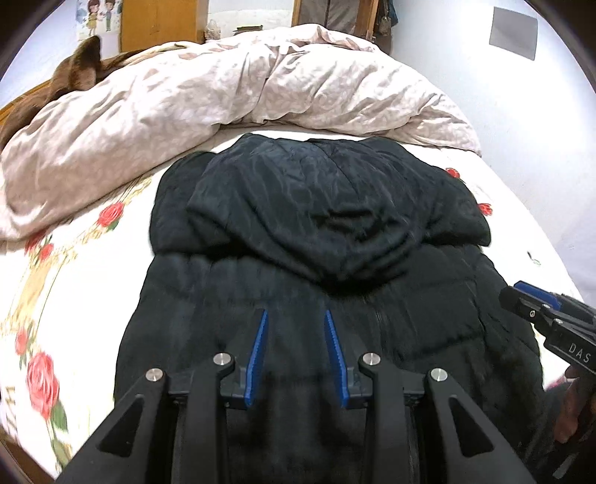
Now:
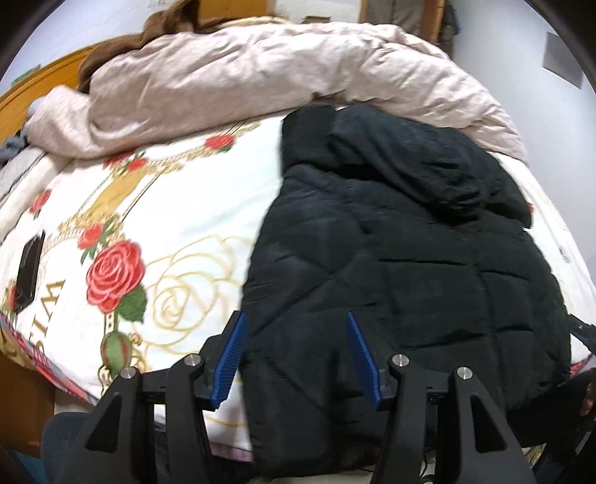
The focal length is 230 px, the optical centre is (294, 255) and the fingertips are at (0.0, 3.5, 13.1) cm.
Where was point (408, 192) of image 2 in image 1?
[294, 269]
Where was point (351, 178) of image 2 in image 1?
[221, 259]
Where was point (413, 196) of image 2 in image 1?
[301, 273]
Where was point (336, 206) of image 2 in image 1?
[189, 316]
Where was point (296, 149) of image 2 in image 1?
[158, 232]
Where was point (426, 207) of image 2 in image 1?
[320, 285]
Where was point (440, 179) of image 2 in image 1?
[341, 239]
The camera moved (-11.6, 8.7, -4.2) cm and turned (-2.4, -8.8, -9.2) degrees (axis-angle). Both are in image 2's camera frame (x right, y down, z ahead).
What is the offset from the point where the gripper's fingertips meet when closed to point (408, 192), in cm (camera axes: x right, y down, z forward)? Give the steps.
In image 1: (294, 269)
Lens distortion: too large to triangulate
Depth by eye ≈ 26.0 cm
Right of the camera ≈ 14.6 cm
Down from the camera ≈ -8.0 cm
Offset = (right, down, depth) − fingertips = (14.6, -8.0, 26.0) − (0.0, 3.5, 13.1) = (14.6, -11.5, 12.9) cm
Between the fingers? no
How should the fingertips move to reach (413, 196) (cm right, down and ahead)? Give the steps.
In image 1: (301, 273)
Lens distortion: too large to triangulate
Depth by eye ≈ 25.9 cm
Right of the camera ≈ 15.2 cm
Down from the camera ≈ -7.5 cm
Offset = (right, down, depth) − fingertips = (15.2, -7.5, 25.9) − (0.0, 3.5, 13.1) = (15.2, -11.0, 12.8) cm
Between the fingers? no
